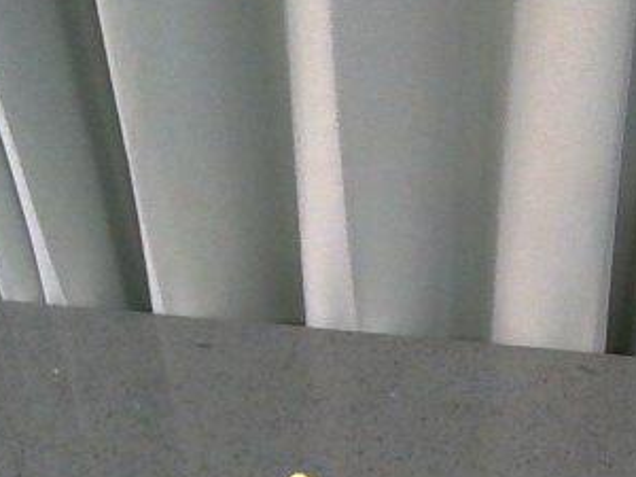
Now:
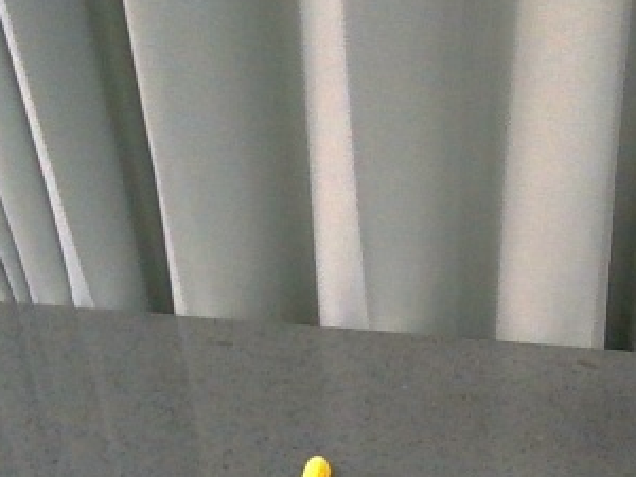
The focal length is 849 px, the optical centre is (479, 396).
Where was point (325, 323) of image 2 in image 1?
[311, 323]
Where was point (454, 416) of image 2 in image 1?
[446, 428]
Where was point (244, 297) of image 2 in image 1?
[226, 296]
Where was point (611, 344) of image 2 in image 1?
[613, 348]
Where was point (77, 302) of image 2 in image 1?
[49, 299]
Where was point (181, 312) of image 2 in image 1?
[159, 311]
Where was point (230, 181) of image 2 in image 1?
[209, 174]
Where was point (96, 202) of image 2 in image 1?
[68, 195]
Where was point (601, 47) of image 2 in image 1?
[606, 35]
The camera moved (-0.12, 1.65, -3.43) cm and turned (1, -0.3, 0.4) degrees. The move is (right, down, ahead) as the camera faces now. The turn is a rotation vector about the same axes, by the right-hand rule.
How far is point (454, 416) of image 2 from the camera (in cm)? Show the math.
Match in image 1: (446, 428)
Lens distortion: small
With the camera's turn undone = (446, 428) rotated by (-1, 0.3, -0.4) degrees = (451, 443)
Shift in y = 443 − 416 = 27 px
Pixels from centre = 443 − 396 = 47 px
Depth = (focal length × move down − pixels from centre × move ahead) / shift = (849 × 1.65 − 47 × (-3.43)) / 27 = (1400.85 − (-161.21)) / 27 = 1562.06 / 27 = 57.9 cm
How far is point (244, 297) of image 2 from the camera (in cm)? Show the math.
Match in image 1: (226, 296)
Lens distortion: small
With the camera's turn undone = (226, 296) rotated by (-1, 0.3, -0.4) degrees = (231, 313)
Shift in y = 313 − 297 = 16 px
Pixels from centre = 313 − 396 = -83 px
Depth = (focal length × move down − pixels from centre × move ahead) / shift = (849 × 1.65 − (-83) × (-3.43)) / 16 = (1400.85 − 284.69) / 16 = 1116.16 / 16 = 69.8 cm
